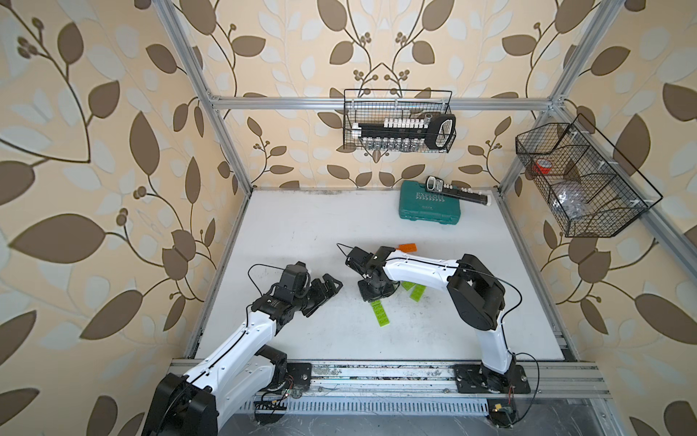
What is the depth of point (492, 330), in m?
0.527
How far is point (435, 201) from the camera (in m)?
1.113
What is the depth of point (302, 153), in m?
1.111
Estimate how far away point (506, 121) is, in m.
1.001
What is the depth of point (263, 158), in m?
1.143
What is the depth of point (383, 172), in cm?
119.4
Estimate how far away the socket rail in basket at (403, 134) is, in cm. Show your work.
Physical span ~ 10.4 cm
Opposite edges: (403, 118), (403, 150)
Apparent span = 150 - 118 = 32 px
Focal length ~ 270 px
Depth = focal length * physical span / apparent span = 270 * 10.4 / 32 = 87.8 cm
